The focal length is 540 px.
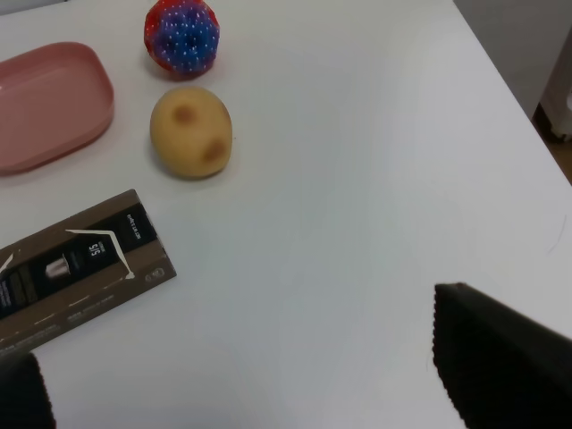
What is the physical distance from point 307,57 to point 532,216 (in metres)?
0.230

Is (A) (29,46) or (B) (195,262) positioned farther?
(A) (29,46)

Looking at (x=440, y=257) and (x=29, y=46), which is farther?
(x=29, y=46)

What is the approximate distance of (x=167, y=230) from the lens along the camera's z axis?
0.376 metres

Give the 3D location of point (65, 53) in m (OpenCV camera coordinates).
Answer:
(-0.191, -0.144, 0.477)

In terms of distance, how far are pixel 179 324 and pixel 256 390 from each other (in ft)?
0.209

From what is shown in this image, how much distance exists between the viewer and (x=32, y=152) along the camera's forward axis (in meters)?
0.426

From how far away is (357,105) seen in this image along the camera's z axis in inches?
17.22

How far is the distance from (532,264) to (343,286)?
0.121m

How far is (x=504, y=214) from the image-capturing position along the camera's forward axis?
0.369m

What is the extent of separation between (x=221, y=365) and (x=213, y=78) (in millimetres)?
256

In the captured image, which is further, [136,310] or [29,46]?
[29,46]

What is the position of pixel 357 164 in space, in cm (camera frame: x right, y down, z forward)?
(5.5, -3.9, 40.2)

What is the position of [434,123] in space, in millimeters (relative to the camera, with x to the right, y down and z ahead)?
(118, -73, 421)

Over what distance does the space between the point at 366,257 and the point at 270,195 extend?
8.5cm

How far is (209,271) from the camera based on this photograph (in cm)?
35.6

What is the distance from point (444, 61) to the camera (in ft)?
1.517

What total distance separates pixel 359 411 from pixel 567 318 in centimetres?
13.8

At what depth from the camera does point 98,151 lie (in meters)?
0.424

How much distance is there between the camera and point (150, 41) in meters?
0.436

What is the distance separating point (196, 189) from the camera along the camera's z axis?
39.7cm
